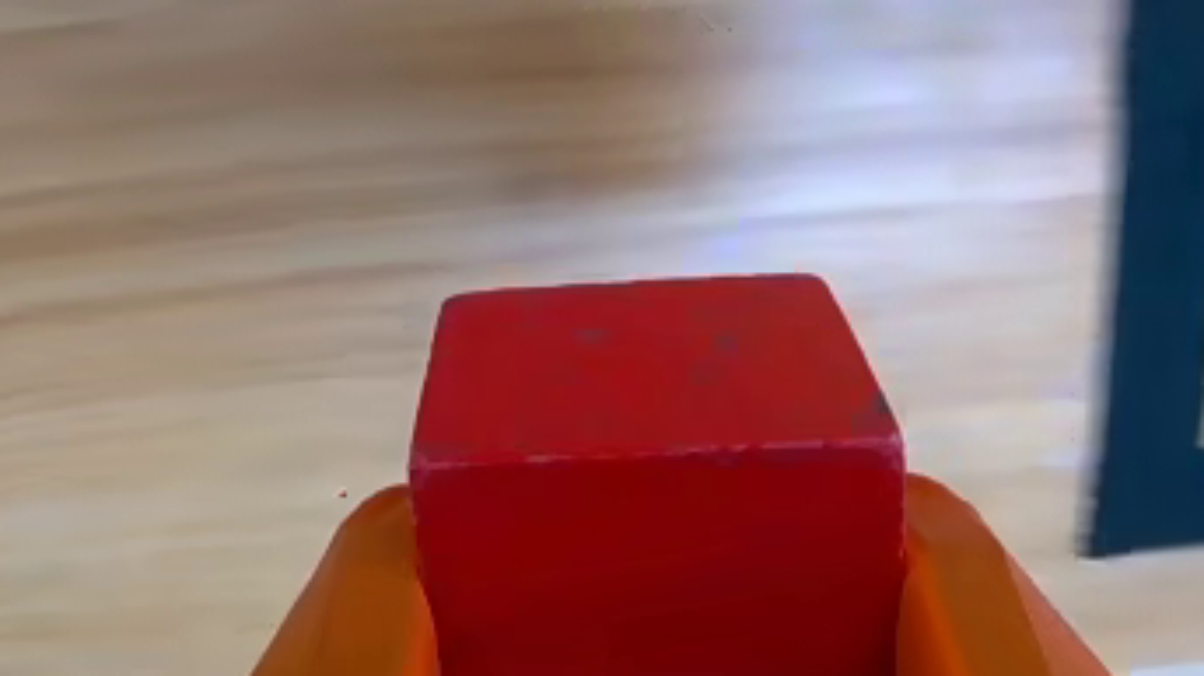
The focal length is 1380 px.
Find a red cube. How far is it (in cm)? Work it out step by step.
Location: (659, 467)
Endpoints: (422, 569), (901, 546)
Size in the image = sqrt((901 - 422)^2 + (569 - 546)^2) = 480 px
Real size: about 3.9 cm
Depth = focal length * real size / size in the image = 1380 * 3.9 / 480 = 11.2 cm
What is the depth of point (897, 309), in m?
0.23
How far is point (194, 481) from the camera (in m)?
0.24
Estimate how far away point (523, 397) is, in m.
0.12
